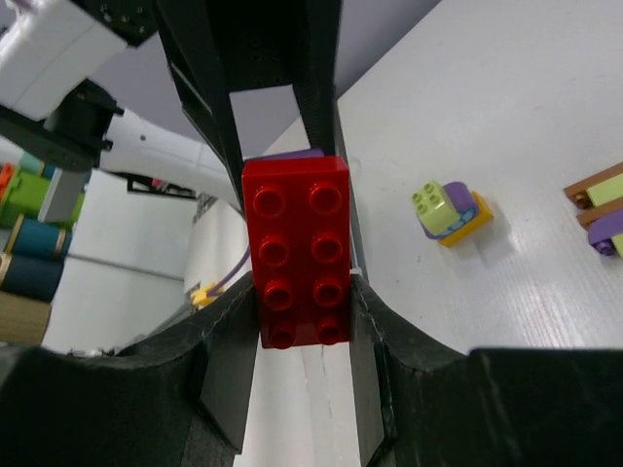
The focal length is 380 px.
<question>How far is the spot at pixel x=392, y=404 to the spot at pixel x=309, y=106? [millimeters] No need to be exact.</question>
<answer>Just about 138 mm.</answer>
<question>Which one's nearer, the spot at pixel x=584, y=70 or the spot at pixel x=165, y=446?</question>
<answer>The closer one is the spot at pixel x=165, y=446.</answer>
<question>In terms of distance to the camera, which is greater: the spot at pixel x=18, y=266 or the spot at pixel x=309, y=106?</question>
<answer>Probably the spot at pixel x=18, y=266.</answer>
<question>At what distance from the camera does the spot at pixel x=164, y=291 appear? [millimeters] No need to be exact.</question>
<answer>Depth: 2265 mm.</answer>
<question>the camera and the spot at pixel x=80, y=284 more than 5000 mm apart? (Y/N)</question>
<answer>N.</answer>
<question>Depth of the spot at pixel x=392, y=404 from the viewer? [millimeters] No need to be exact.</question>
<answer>53 mm from the camera.</answer>
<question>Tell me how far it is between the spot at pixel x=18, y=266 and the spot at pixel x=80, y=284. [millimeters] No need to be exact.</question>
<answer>approx 308 mm</answer>
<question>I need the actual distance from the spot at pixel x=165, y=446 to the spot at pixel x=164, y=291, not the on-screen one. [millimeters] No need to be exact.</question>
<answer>approx 2398 mm</answer>
